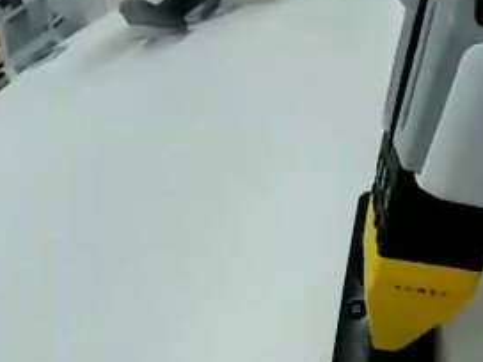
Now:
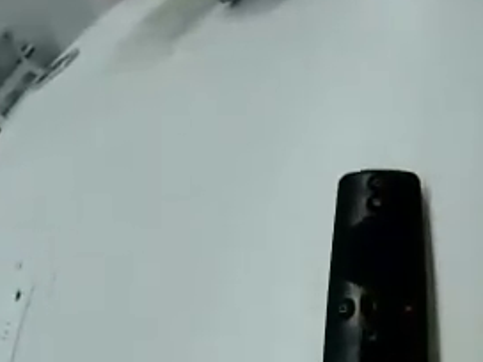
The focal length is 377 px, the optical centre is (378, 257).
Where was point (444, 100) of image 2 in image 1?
[154, 135]
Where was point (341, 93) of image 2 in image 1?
[117, 125]
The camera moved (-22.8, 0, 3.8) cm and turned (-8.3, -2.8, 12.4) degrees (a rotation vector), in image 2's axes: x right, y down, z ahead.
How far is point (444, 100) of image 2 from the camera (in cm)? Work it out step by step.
In image 1: (154, 135)
Lens distortion: too large to triangulate
Depth ≈ 20.8 cm
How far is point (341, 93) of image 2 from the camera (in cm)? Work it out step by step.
In image 1: (117, 125)
Lens distortion: too large to triangulate
Depth ≈ 22.6 cm
